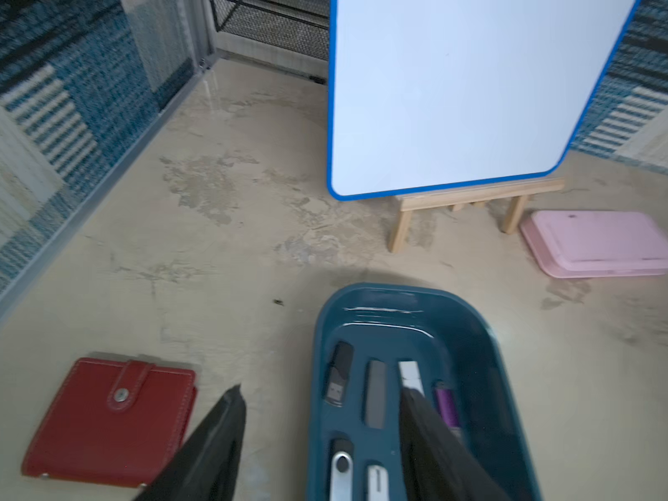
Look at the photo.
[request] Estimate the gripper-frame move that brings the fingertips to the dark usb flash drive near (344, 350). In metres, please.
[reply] Go 0.018 metres to the right, 0.133 metres down and 0.148 metres forward.
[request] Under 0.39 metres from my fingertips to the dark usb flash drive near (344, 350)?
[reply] yes
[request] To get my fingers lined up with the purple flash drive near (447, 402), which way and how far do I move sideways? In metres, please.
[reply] Something like 0.119 metres to the right.
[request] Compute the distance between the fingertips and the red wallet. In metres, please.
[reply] 0.226 metres, roughly.
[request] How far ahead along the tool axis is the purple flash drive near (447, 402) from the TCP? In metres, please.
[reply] Estimated 0.117 metres.
